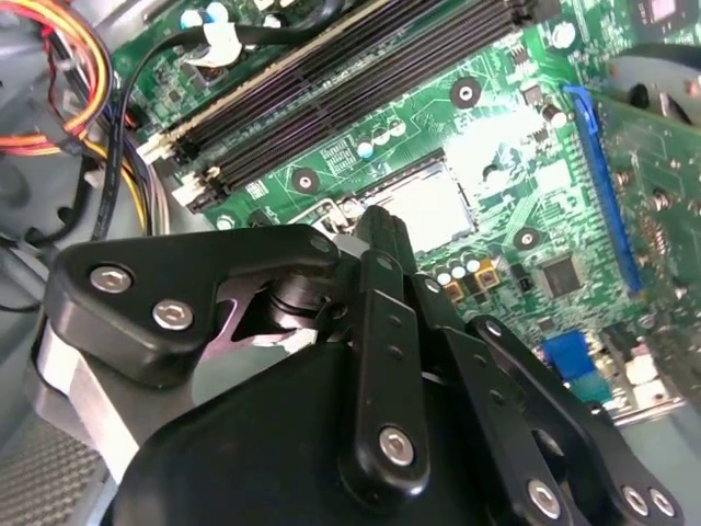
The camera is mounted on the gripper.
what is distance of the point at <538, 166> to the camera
18 centimeters

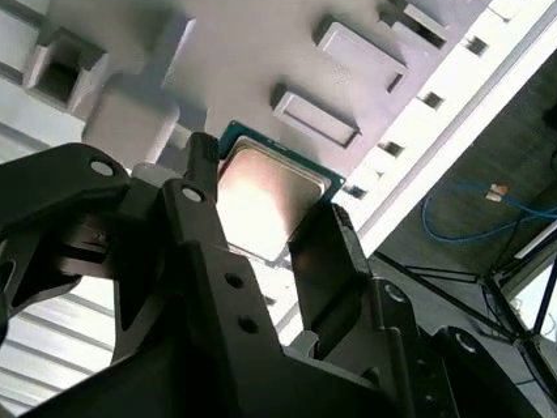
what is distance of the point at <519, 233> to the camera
147 centimeters

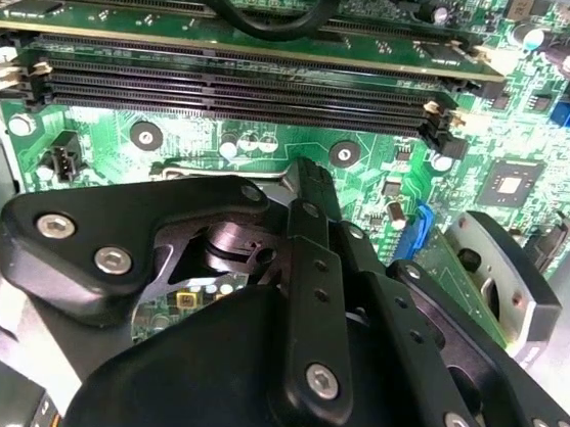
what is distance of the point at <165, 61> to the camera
13 centimeters

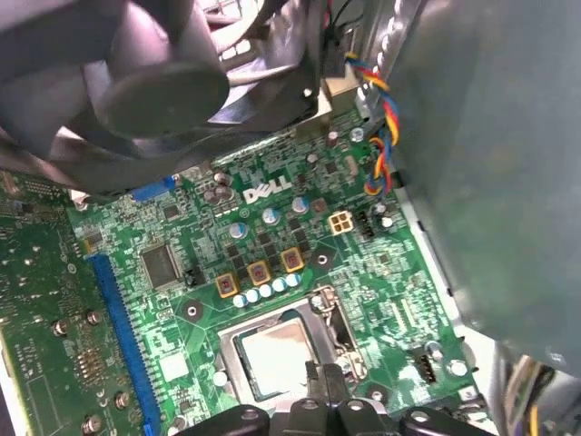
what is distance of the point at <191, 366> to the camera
19 centimeters

